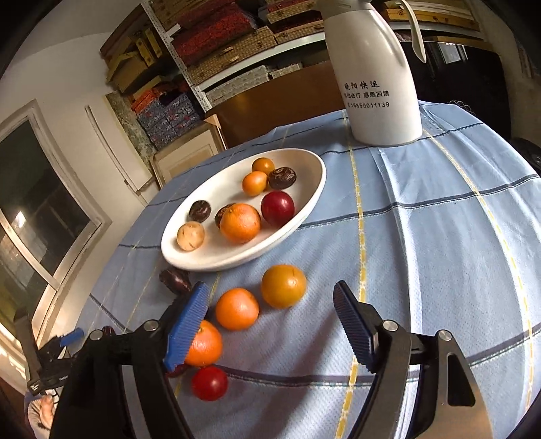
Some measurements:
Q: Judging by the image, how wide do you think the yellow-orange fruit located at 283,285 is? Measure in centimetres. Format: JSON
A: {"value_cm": 3.8}
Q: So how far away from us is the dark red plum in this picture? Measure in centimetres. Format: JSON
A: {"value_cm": 22.1}
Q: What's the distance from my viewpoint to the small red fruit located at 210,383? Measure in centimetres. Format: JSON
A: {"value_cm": 12.3}
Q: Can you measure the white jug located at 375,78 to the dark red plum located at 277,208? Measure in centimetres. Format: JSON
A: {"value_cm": 24.4}
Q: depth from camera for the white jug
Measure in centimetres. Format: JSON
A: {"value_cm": 21.3}
